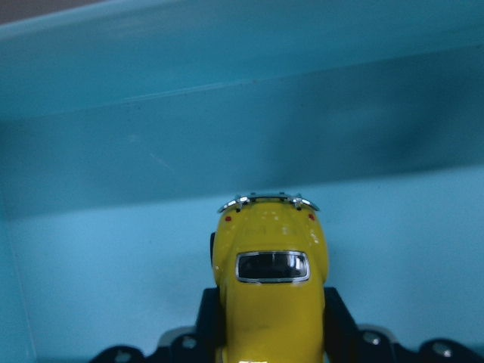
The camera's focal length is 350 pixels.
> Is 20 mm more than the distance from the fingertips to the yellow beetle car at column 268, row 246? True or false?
false
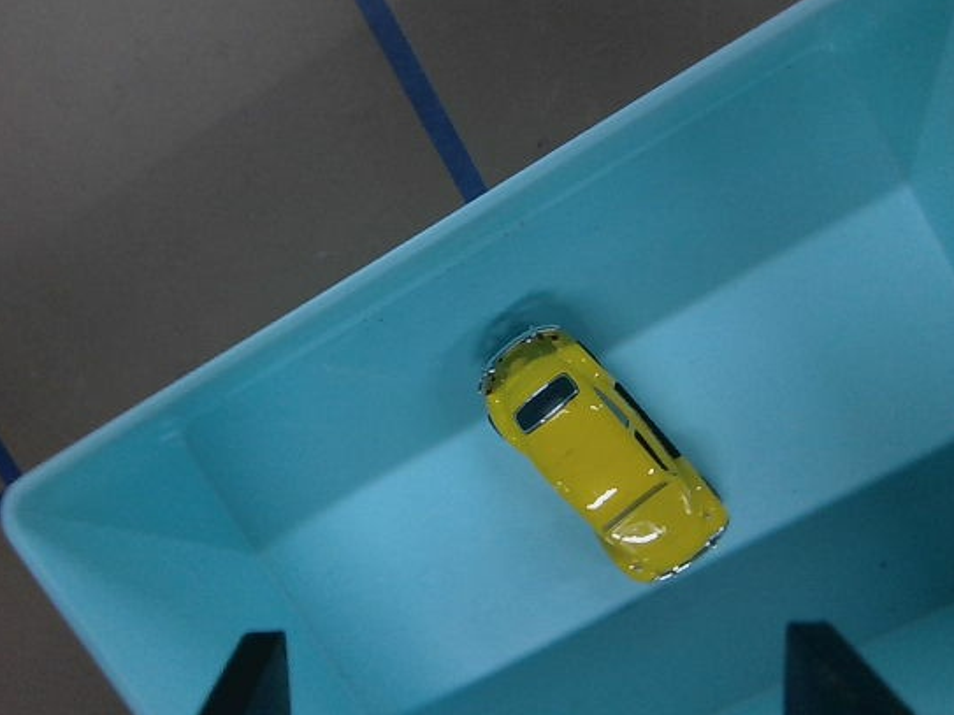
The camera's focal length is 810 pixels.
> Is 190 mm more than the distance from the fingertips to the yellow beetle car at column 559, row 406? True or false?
true
